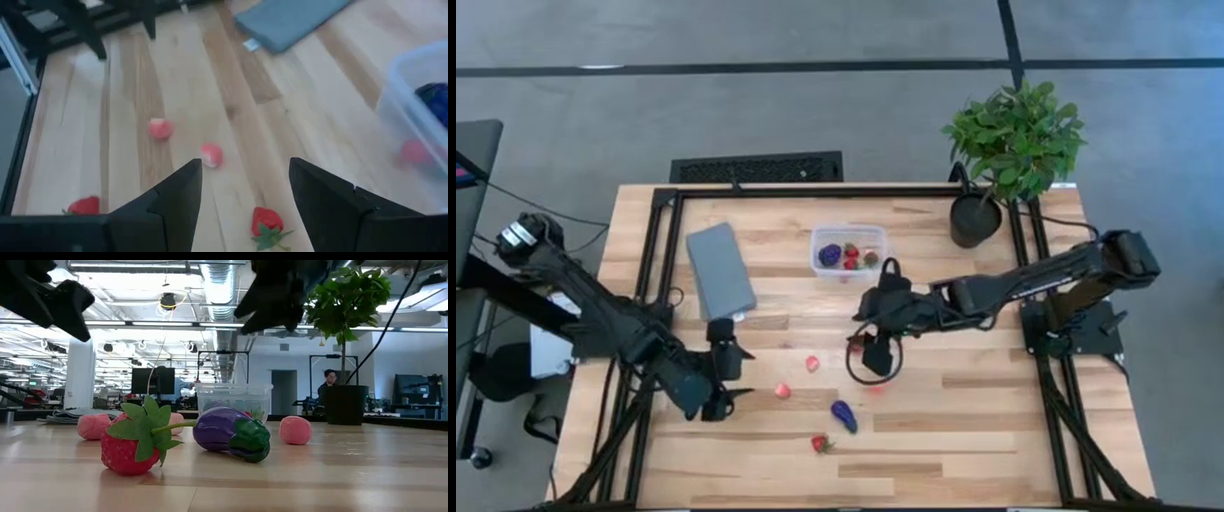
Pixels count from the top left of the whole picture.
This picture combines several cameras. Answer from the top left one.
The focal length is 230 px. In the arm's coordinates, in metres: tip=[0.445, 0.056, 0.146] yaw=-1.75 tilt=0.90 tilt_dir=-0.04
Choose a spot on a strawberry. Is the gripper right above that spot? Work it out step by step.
Strawberry: pixel (267, 223)
Going straight down, the gripper lands at: (260, 214)
Offset right in the image ≈ 0.007 m
Offset up in the image ≈ -0.008 m
Image right, in the arm's axes = (cos(yaw), sin(yaw)) = (cos(-1.75), sin(-1.75)) = (-0.178, -0.984)
Image up, in the arm's axes = (-sin(yaw), cos(yaw)) = (0.984, -0.178)
Move = offset right × image right + offset up × image up = 0.007 × (-0.178, -0.984) + (-0.008) × (0.984, -0.178) = (-0.009, -0.005) m
New position = tip + move = (0.445, 0.056) + (-0.009, -0.005) = (0.436, 0.051) m
Distance to move = √((-0.009)² + (-0.005)²) = 0.010 m
Lined up (within 0.02 m)? 0.010 < 0.02, so yes
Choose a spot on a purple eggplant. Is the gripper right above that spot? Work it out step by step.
Purple eggplant: pixel (432, 94)
Going straight down, the gripper lands at: (260, 214)
Offset right in the image ≈ 0.187 m
Offset up in the image ≈ 0.108 m
Image right, in the arm's axes = (cos(yaw), sin(yaw)) = (cos(-1.75), sin(-1.75)) = (-0.178, -0.984)
Image up, in the arm's axes = (-sin(yaw), cos(yaw)) = (0.984, -0.178)
Move = offset right × image right + offset up × image up = 0.187 × (-0.178, -0.984) + 0.108 × (0.984, -0.178) = (0.073, -0.203) m
New position = tip + move = (0.445, 0.056) + (0.073, -0.203) = (0.518, -0.147) m
Distance to move = √(0.073² + (-0.203)²) = 0.216 m
Lined up (within 0.02 m)? 0.216 ≥ 0.02, so no
